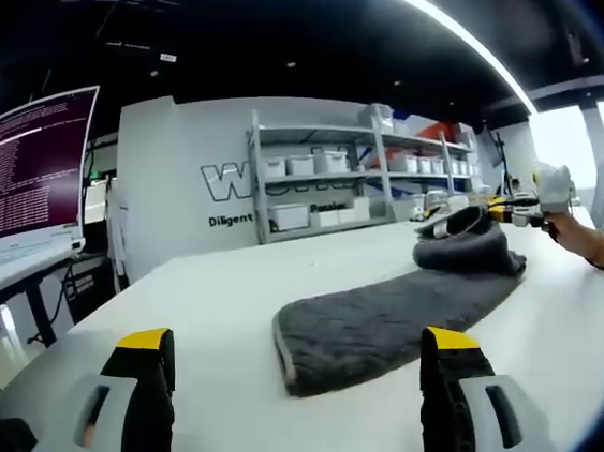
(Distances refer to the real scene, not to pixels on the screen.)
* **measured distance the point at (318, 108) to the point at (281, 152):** 0.93 m.
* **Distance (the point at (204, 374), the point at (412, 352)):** 0.18 m.
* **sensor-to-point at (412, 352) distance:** 0.15 m.
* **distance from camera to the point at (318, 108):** 3.00 m.
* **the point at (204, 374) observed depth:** 0.16 m.
